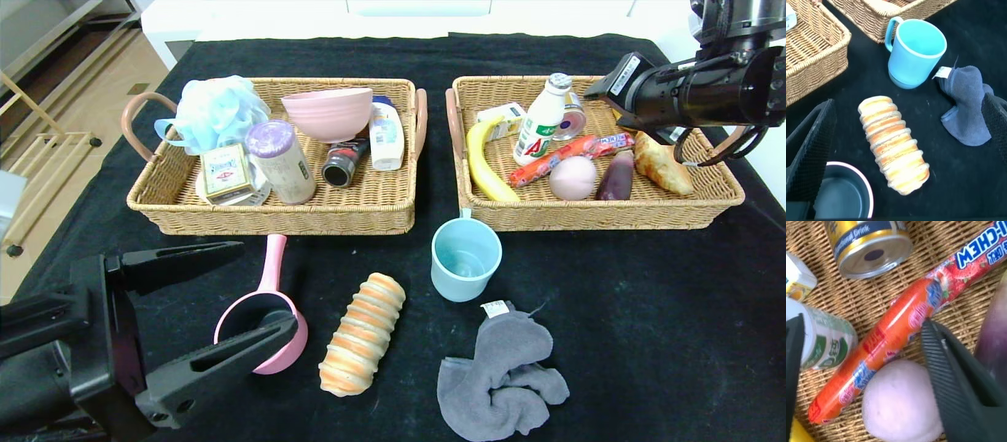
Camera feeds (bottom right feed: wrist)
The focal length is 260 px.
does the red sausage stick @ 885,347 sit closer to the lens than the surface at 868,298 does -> yes
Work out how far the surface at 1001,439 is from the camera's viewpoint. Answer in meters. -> 0.082
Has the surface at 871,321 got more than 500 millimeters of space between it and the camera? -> no
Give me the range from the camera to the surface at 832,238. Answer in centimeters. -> 20.4
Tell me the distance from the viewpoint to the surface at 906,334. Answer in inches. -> 8.0
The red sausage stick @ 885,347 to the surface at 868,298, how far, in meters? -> 0.070
